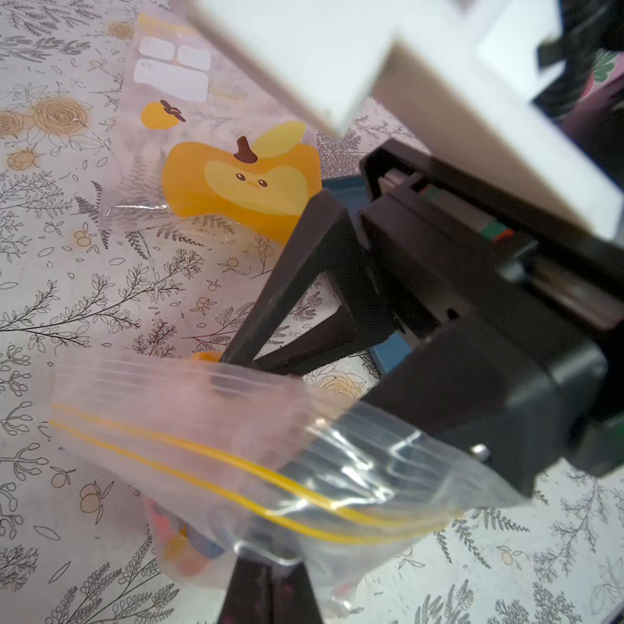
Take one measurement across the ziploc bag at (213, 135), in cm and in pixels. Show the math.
Physical size ~ 17.5 cm
Opposite edges: (115, 118), (317, 154)
Apparent size = sqrt((317 - 115)**2 + (154 - 118)**2) = 205 px
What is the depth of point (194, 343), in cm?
23.5
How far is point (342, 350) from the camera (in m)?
0.148
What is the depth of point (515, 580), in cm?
21.8
